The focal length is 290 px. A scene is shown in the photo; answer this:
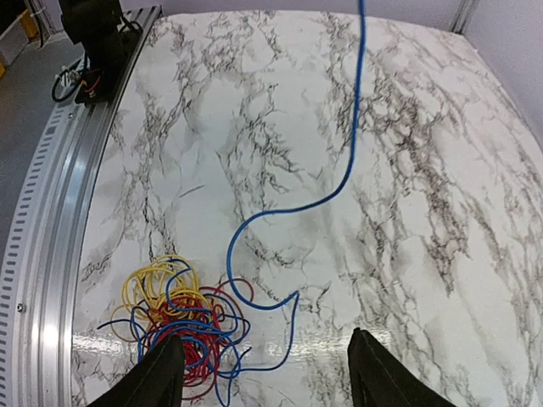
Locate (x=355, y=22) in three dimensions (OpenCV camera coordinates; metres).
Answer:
(0.182, -0.356, 0.488)

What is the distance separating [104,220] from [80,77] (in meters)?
0.283

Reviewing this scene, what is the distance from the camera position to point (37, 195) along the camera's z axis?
297 mm

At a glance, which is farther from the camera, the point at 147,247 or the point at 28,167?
the point at 28,167

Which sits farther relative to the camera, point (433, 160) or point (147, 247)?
point (433, 160)

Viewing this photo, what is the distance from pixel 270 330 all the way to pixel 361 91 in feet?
1.097

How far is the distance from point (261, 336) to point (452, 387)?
0.202m

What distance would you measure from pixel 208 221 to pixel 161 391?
217 mm

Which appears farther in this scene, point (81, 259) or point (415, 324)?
point (81, 259)

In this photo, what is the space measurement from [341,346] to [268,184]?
0.579ft

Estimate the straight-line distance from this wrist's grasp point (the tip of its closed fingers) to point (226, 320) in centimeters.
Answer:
16.1

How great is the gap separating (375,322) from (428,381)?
0.278 ft

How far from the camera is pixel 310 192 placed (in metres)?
0.303

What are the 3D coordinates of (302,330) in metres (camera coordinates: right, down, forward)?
(0.033, 0.113, 0.239)

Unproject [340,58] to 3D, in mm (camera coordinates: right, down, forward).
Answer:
(122, -230, 421)

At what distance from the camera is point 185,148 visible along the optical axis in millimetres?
328

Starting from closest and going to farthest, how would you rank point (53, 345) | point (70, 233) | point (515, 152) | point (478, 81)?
point (53, 345)
point (70, 233)
point (515, 152)
point (478, 81)

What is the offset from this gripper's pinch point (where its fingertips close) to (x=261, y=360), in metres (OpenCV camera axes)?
(-0.004, 0.085, 0.132)

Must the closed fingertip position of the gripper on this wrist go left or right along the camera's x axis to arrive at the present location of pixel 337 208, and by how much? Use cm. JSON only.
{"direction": "right", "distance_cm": 7.4}

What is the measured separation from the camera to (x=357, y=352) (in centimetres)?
8.8

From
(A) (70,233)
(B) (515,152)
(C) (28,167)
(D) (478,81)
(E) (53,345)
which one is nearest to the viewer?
(E) (53,345)

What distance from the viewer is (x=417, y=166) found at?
1.062 ft

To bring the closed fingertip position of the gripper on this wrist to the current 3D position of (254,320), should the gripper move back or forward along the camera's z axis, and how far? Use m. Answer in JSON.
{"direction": "forward", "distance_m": 0.150}

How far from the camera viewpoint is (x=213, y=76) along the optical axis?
0.390 m

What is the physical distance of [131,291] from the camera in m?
0.248

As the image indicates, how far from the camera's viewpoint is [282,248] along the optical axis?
0.275m

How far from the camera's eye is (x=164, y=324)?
225 mm
